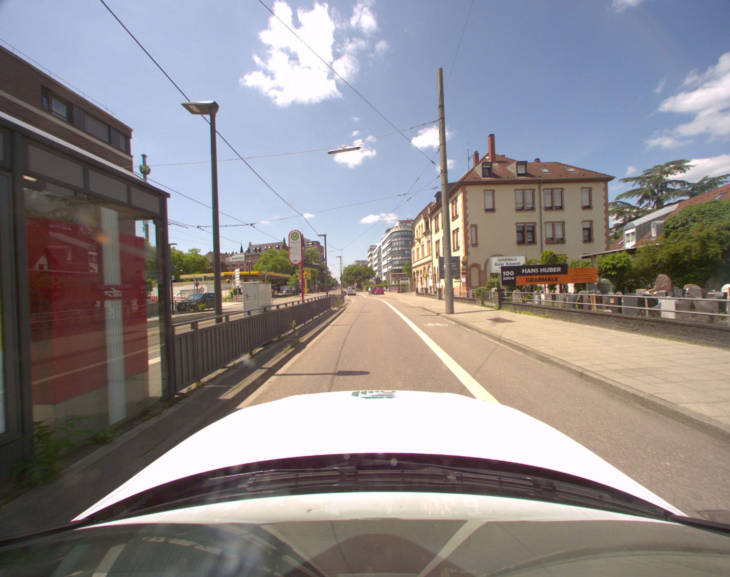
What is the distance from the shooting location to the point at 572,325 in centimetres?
832

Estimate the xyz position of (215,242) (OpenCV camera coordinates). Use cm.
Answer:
(-274, -78, 485)

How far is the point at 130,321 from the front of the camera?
294 centimetres

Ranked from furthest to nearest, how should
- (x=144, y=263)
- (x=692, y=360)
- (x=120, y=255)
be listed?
(x=692, y=360) > (x=144, y=263) > (x=120, y=255)

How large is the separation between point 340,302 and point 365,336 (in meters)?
14.8

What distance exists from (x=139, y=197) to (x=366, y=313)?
13.1 m

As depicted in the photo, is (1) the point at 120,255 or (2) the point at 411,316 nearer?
(1) the point at 120,255

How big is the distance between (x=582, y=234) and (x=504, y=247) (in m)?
8.04

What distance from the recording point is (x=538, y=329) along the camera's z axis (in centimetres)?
804

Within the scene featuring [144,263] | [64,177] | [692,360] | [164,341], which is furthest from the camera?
[692,360]

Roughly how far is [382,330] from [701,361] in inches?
275

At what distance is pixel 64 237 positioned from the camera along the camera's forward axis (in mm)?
2358

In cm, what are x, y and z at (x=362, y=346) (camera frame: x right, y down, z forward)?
(-21, 151, 705)

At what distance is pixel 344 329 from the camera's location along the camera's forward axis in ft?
32.6

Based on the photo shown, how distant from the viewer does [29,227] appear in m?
2.05

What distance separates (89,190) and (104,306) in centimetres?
108

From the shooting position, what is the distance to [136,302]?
3.01 meters

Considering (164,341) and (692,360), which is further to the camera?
(692,360)

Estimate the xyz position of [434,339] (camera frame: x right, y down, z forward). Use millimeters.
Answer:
(1801, 1459, 7701)

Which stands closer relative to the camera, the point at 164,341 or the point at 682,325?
the point at 164,341

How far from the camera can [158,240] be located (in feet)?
10.9

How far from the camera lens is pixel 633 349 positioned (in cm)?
541

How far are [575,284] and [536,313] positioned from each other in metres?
7.07
